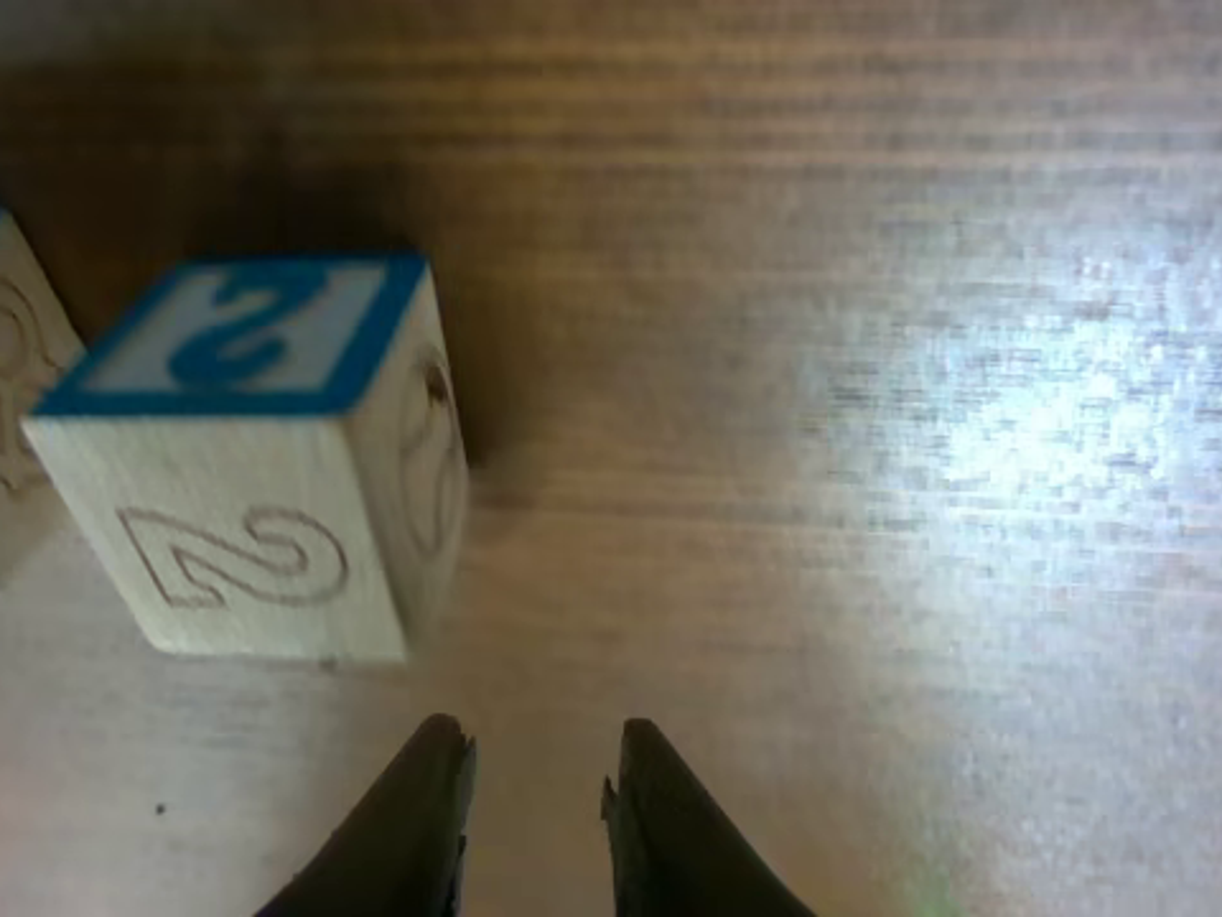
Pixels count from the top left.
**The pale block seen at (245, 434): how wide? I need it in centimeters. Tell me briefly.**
Just about 4.0 centimetres.

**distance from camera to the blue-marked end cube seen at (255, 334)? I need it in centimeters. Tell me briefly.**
Close to 7.5 centimetres.

